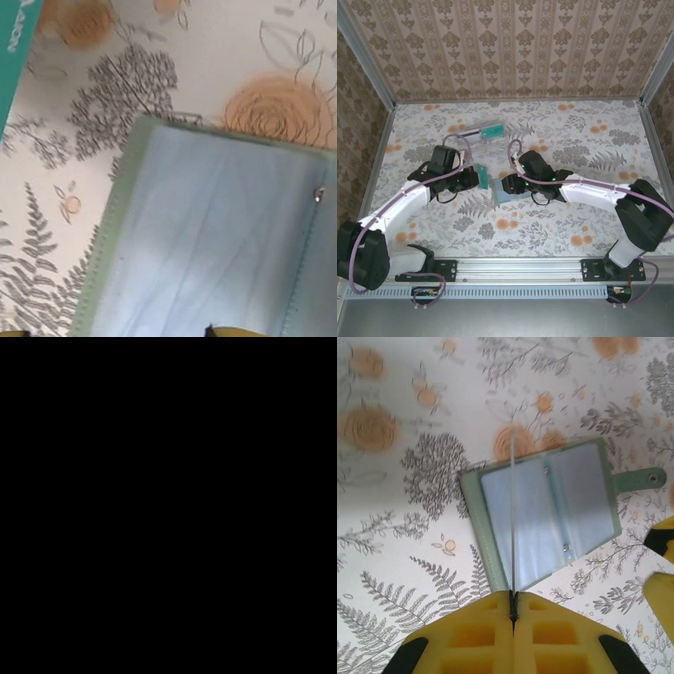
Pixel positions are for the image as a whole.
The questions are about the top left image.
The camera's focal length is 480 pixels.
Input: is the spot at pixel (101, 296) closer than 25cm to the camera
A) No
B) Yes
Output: B
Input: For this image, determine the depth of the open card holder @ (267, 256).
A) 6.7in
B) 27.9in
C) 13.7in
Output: A
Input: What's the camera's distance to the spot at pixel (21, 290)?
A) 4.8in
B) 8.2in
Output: B
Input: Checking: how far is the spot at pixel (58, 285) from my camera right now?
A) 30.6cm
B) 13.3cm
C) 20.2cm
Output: C
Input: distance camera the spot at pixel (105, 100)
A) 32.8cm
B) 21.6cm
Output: B
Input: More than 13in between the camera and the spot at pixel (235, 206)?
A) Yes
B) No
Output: B
